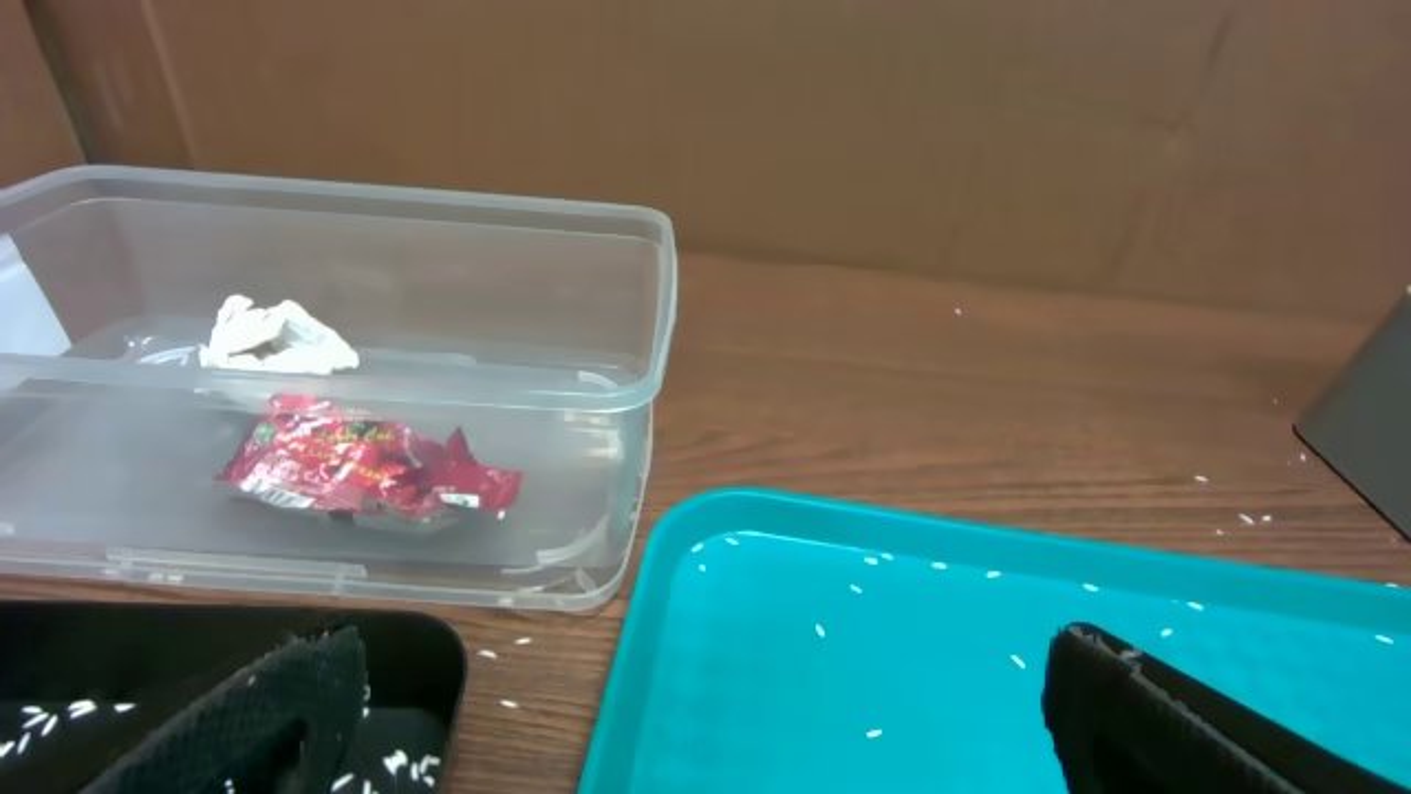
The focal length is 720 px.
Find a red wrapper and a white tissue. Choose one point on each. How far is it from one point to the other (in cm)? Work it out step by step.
Red wrapper: pixel (331, 462), depth ~ 25.7 cm
White tissue: pixel (267, 340), depth ~ 36.5 cm
Offset in the image plane ~ 10.5 cm
Depth offset = 36.5 - 25.7 = 10.8 cm
Total distance = sqrt(offset in the image plane**2 + depth offset**2) = sqrt(10.5**2 + 10.8**2) = 15.1 cm
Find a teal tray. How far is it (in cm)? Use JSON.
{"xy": [841, 629], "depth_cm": 29.5}
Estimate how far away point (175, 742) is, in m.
0.063
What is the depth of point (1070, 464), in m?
0.410
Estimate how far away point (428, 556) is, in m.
0.287
